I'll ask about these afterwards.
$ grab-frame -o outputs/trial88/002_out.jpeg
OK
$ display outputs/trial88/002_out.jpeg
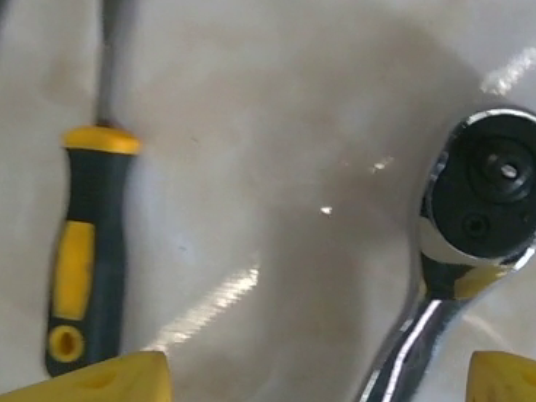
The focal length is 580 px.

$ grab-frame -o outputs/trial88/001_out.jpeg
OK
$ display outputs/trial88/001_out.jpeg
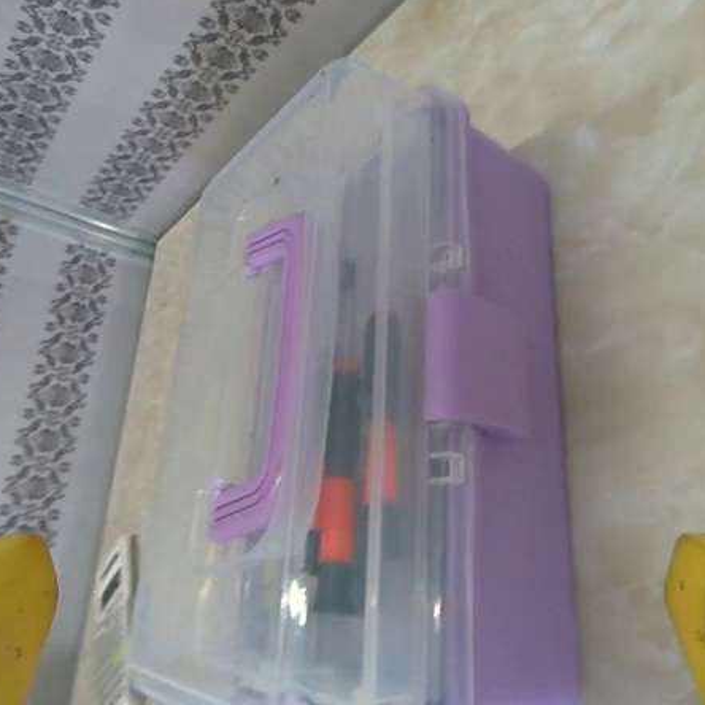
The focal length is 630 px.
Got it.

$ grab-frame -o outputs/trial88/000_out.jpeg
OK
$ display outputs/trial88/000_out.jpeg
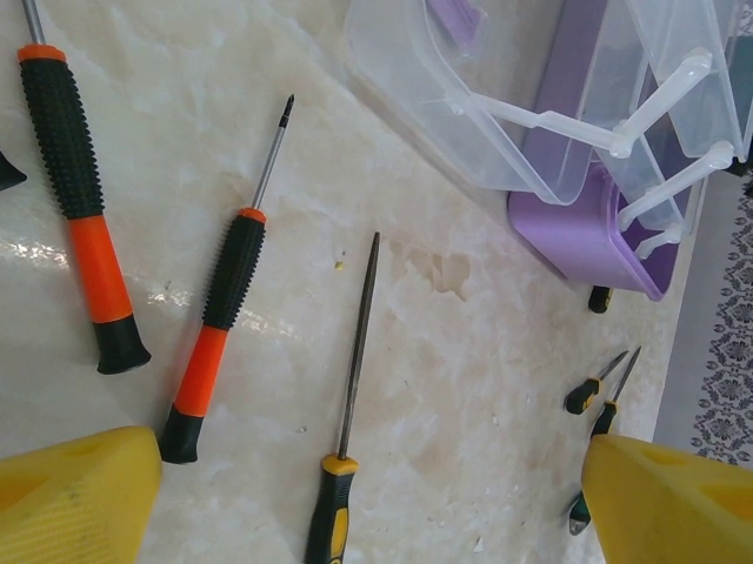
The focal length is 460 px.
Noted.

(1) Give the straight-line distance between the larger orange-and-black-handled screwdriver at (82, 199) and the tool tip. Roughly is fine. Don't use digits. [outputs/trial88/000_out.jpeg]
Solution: Eleven centimetres.
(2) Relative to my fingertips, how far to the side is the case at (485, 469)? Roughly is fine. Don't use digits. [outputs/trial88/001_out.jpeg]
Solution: Right by five centimetres.
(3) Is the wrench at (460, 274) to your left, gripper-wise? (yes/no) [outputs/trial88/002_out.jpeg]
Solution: No.
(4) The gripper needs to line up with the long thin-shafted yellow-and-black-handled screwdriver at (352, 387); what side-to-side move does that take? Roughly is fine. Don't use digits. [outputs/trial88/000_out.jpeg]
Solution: Left by one centimetre.
